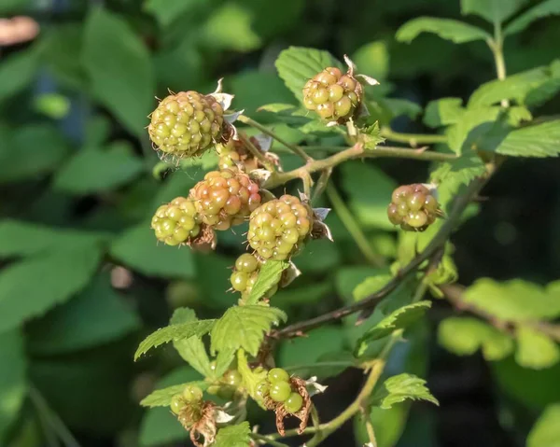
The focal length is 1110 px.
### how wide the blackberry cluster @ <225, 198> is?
1.3cm

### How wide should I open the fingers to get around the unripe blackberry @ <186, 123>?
1.5cm

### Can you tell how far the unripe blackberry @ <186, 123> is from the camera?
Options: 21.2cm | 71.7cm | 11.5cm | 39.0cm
21.2cm

